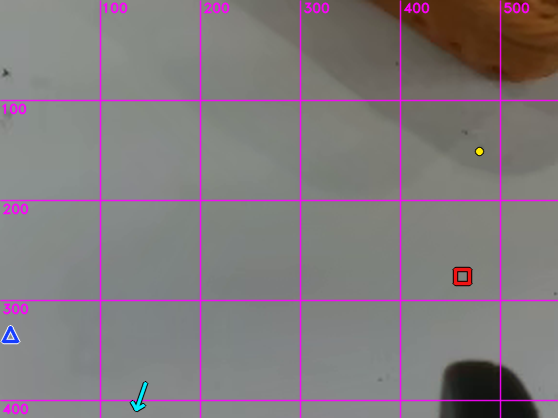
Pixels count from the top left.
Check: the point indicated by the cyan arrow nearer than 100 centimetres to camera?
yes
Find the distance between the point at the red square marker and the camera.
Approximately 45.3 centimetres.
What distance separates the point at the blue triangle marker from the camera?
Its depth is about 44.6 centimetres.
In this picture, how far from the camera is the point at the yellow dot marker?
It's roughly 47.6 centimetres from the lens.
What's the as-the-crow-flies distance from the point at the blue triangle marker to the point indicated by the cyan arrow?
5.7 centimetres
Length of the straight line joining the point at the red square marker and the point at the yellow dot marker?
Somewhere around 5.5 centimetres.
